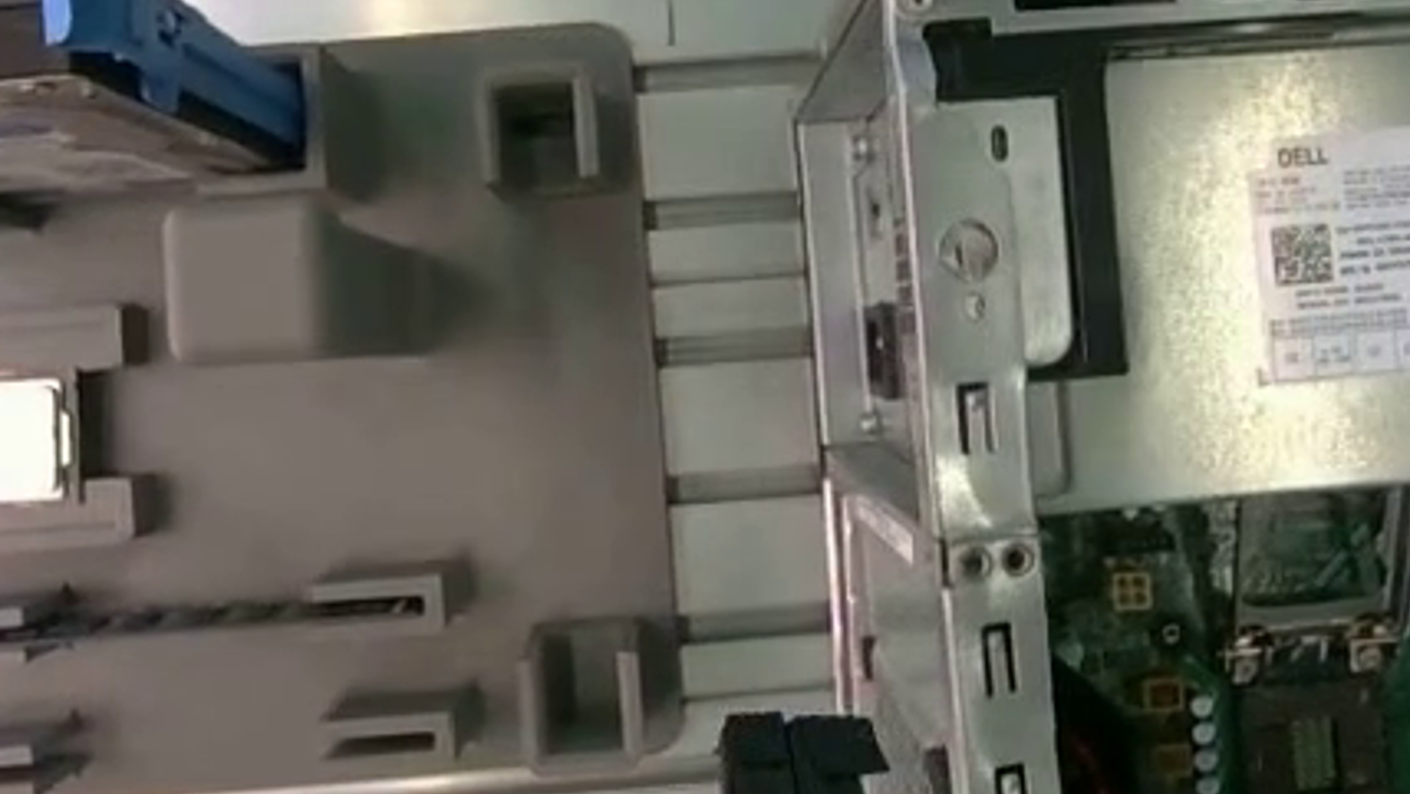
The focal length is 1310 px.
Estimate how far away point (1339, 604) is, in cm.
35.7
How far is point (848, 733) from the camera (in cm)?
15.7
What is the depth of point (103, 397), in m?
0.364
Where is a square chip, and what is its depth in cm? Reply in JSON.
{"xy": [1312, 736], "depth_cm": 35.9}
